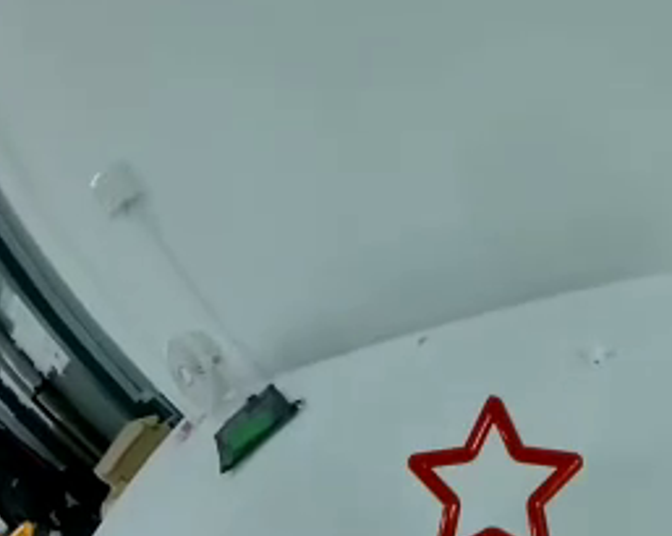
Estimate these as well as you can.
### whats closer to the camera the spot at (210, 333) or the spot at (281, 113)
The spot at (281, 113) is the nearer one.

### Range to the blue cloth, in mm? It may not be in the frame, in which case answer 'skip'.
skip

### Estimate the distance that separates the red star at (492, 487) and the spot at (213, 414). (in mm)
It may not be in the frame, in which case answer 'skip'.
Roughly 638 millimetres.

